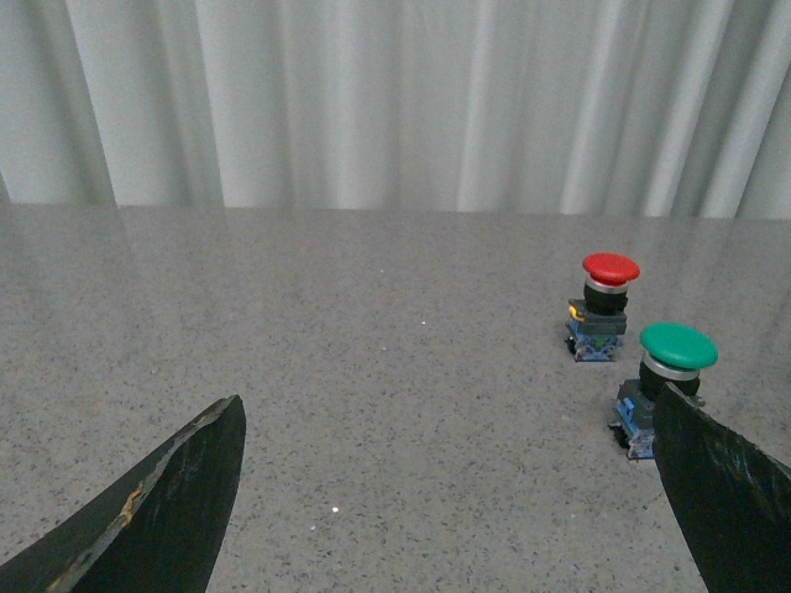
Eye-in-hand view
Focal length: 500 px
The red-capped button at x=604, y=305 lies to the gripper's right.
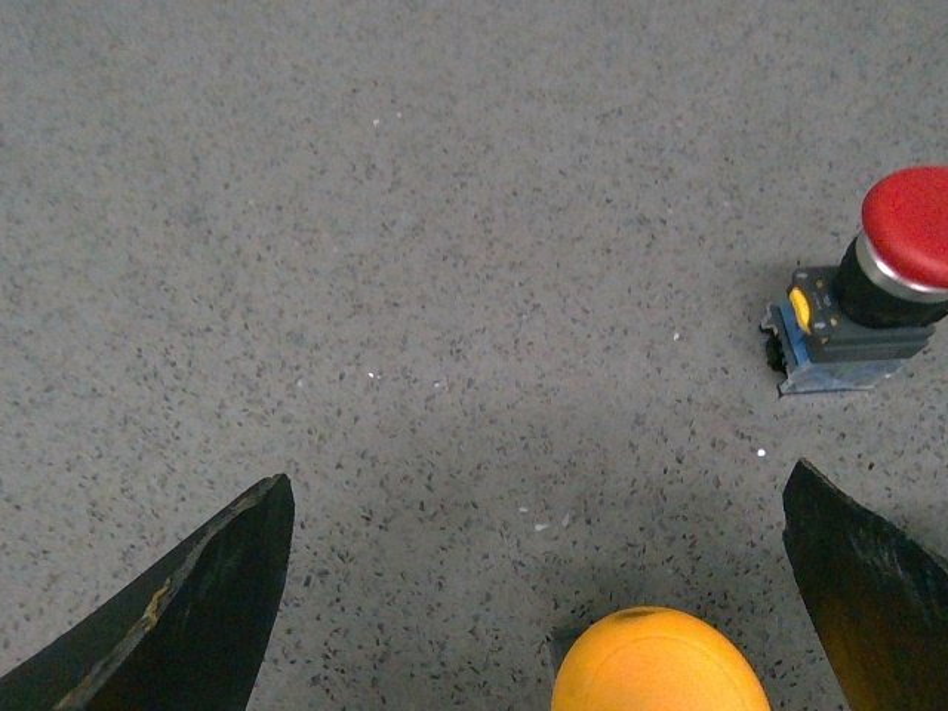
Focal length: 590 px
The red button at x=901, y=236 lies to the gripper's right.
